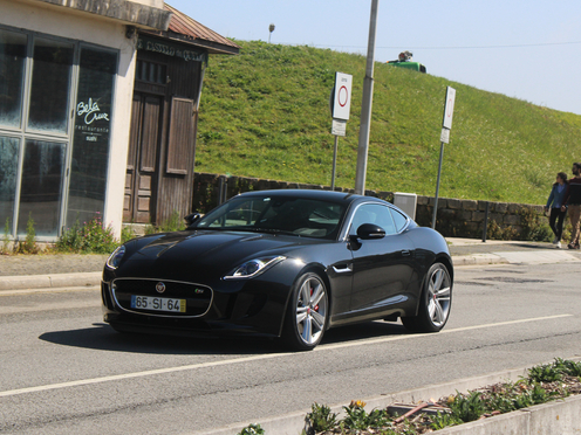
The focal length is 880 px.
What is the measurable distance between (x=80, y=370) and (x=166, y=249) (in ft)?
4.53

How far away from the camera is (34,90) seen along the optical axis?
13.8 meters

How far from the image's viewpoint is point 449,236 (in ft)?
79.3

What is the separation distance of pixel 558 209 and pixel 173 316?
17.9 metres

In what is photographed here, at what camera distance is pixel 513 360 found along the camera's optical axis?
25.7 ft

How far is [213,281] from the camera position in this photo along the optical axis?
6.96m

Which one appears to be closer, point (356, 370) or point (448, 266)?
point (356, 370)

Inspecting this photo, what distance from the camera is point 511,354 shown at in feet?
26.8

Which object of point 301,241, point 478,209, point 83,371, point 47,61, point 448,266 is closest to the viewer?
point 83,371

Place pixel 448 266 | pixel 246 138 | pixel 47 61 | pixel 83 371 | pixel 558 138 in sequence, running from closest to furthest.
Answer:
pixel 83 371 < pixel 448 266 < pixel 47 61 < pixel 246 138 < pixel 558 138

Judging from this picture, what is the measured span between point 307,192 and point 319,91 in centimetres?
3419

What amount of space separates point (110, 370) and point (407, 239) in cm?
379

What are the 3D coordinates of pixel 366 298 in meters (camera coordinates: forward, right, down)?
(8.29, 0.71, 0.77)

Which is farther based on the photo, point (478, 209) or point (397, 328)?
point (478, 209)

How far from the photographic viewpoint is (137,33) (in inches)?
608

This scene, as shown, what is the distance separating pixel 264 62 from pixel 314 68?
269 centimetres

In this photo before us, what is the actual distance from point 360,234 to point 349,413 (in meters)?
3.83

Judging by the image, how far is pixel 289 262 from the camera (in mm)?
7247

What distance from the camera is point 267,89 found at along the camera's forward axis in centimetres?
4170

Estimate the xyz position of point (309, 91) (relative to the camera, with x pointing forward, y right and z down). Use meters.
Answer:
(42.33, 0.93, -6.08)

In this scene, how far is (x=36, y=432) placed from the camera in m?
4.77

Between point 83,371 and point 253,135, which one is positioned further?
point 253,135

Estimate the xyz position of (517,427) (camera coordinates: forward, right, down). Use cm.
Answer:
(452, 115, 107)
